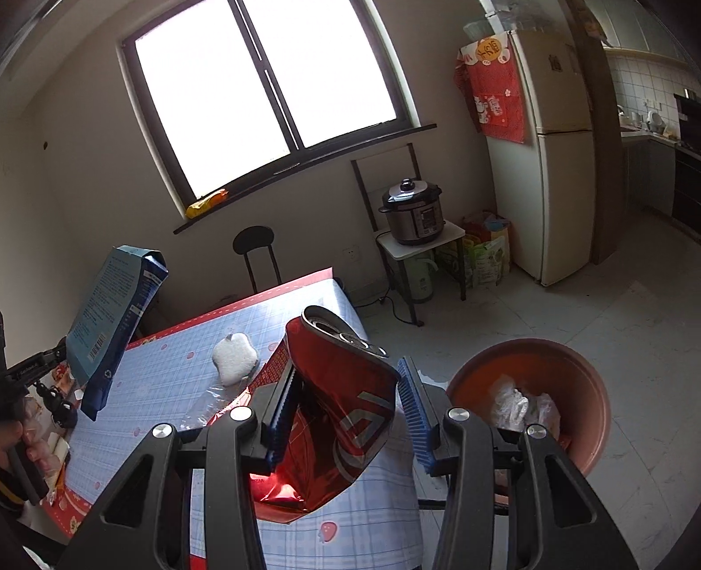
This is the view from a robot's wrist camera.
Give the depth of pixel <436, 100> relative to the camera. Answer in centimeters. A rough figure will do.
125 centimeters
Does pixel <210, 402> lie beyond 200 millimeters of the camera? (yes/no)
yes
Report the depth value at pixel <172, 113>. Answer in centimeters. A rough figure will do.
108 centimeters
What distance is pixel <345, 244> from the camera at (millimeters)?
1590 millimeters
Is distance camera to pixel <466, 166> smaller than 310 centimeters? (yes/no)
yes
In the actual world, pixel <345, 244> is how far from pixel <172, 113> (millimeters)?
1330 millimeters
